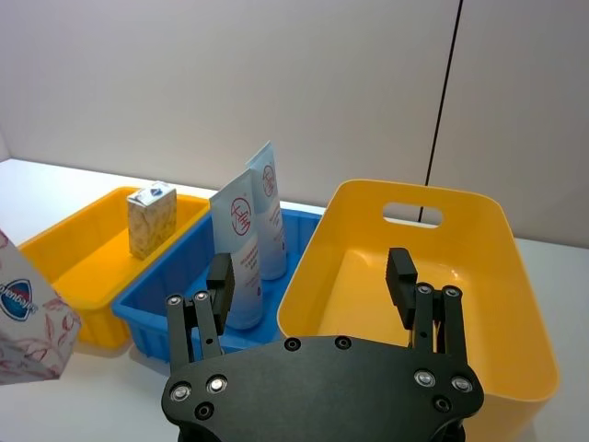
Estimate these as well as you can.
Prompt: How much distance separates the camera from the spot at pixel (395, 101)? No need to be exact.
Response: The depth is 20 inches.

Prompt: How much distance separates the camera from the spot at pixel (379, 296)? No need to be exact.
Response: The depth is 16 inches.

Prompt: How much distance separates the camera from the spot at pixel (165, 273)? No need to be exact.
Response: The depth is 16 inches.

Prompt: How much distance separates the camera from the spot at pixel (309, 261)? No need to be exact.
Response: The depth is 13 inches.

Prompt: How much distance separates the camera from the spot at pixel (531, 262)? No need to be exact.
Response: The depth is 19 inches.

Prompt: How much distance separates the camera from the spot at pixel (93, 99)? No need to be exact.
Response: The depth is 27 inches.

